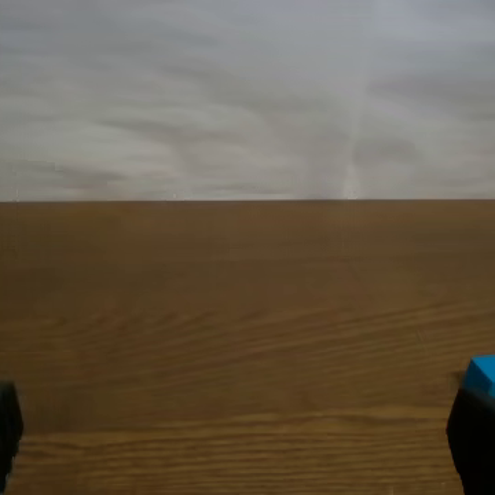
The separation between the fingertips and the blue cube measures 0.306 m.
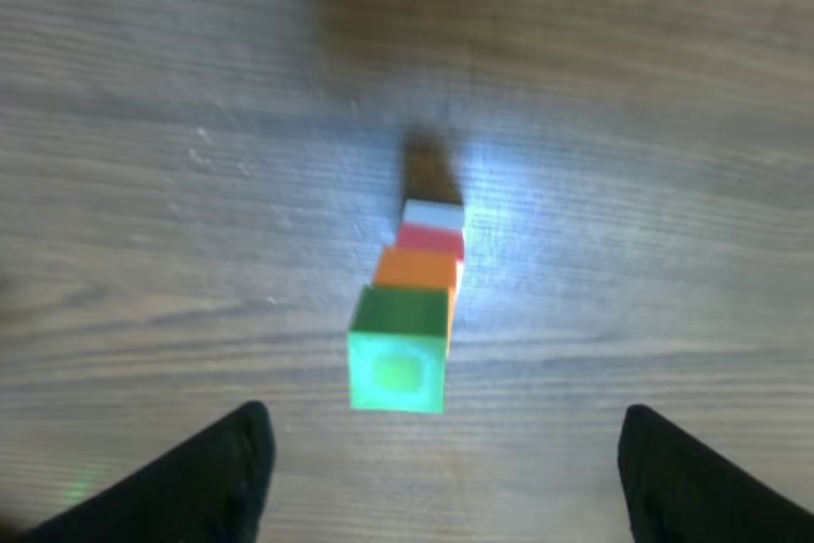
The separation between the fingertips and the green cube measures 0.044 m.
